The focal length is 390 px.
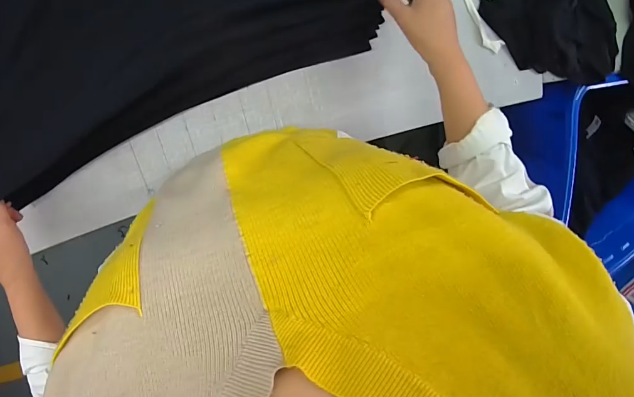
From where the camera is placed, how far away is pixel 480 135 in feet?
1.233

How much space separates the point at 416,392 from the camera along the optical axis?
0.151 m

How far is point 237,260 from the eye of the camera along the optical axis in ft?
0.695

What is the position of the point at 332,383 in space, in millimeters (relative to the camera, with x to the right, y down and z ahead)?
(9, 81, 157)

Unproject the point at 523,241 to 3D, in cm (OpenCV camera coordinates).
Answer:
(11.8, 2.1, 19.5)

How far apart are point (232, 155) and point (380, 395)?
221 mm

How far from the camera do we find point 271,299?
19.5cm

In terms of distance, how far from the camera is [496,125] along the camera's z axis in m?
0.383

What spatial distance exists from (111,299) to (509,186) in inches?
14.46

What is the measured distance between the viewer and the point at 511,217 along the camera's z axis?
0.212 meters

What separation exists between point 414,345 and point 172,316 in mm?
128

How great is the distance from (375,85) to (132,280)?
1.399ft

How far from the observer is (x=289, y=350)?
0.171m

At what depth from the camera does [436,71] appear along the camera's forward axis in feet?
1.293

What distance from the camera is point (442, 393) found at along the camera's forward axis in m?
0.153

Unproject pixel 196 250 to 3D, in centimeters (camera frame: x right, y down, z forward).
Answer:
(-7.1, 3.0, 22.0)
